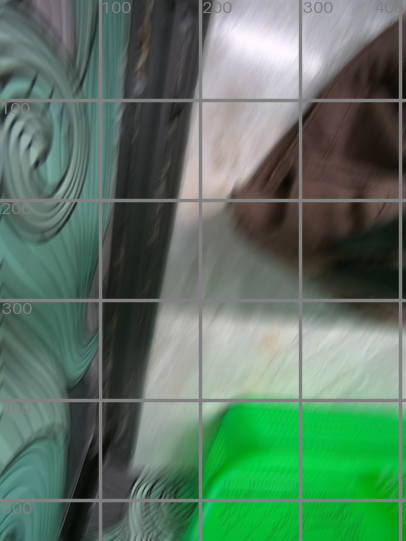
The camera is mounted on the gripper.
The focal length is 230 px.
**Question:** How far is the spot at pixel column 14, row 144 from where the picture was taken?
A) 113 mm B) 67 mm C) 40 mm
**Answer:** A

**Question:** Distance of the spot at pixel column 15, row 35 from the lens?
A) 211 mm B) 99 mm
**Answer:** B

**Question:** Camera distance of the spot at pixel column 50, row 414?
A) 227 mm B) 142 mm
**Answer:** A

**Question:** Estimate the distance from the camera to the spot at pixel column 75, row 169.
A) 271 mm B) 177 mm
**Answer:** B

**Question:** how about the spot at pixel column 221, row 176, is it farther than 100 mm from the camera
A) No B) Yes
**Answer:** B

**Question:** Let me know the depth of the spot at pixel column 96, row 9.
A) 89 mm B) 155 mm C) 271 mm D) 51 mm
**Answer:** B

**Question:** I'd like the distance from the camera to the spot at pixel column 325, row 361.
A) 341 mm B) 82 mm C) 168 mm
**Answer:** A

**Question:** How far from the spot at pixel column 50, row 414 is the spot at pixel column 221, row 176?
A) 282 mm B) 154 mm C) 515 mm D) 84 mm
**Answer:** A

